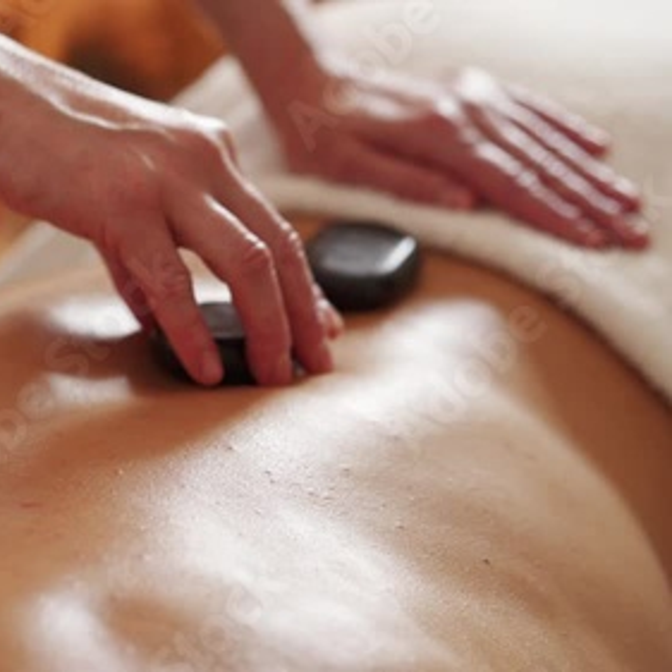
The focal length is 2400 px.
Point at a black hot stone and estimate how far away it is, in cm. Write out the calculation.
Location: (364, 264)
Edges: (307, 259), (417, 269)
Apparent size = √((417 − 307)² + (269 − 259)²) = 110 px
Actual size ≈ 6.5 cm
Depth = focal length × actual size ÷ apparent size = 2400 × 6.5 ÷ 110 = 141.8 cm
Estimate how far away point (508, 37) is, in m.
1.61
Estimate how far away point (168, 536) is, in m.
1.12
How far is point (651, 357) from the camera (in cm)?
140.2
